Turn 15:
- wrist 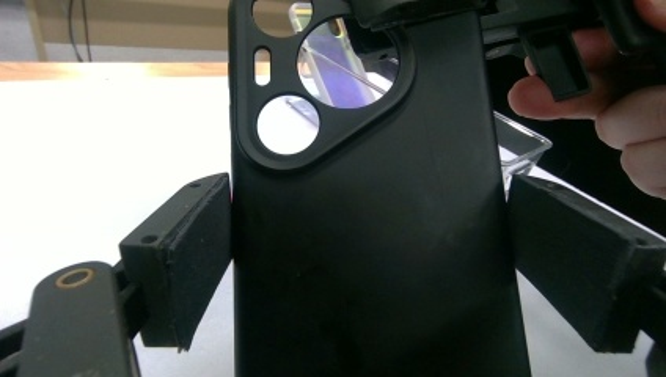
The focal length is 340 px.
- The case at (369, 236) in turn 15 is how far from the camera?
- 86 millimetres
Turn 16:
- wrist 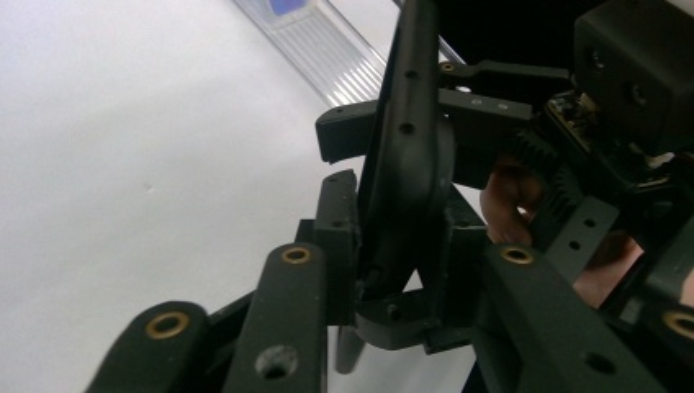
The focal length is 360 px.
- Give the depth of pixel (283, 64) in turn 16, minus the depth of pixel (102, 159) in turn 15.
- 76 millimetres
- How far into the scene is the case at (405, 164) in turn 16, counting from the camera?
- 77 millimetres
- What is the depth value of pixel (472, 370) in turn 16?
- 273 millimetres
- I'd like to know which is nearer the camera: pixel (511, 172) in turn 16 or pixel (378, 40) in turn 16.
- pixel (511, 172) in turn 16
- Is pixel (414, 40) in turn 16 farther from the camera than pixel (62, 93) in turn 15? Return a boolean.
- false
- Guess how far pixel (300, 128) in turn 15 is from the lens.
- 357 millimetres
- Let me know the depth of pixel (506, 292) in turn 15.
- 84 millimetres
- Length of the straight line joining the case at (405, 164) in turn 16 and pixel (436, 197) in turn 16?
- 12 millimetres
